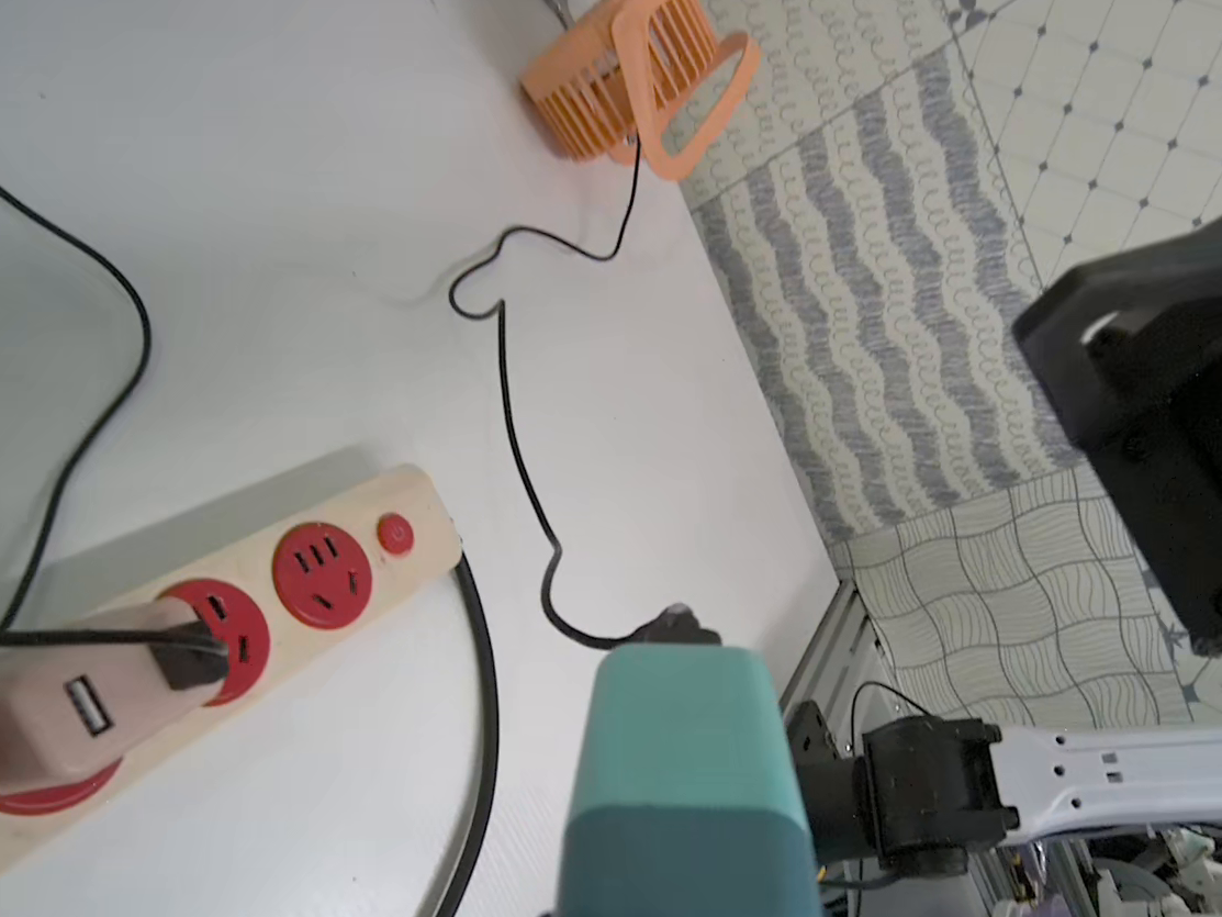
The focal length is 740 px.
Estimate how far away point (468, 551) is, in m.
0.35
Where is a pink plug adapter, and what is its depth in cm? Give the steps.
Position in the image: (54, 711)
Opposite edges: (64, 647), (119, 758)
Apparent size = √((119 - 64)² + (758 - 647)²) = 124 px
Real size ≈ 2.5 cm
Distance = focal length · real size / apparent size = 740 · 2.5 / 124 = 14.9 cm
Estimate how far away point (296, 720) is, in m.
0.26
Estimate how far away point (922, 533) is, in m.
0.70
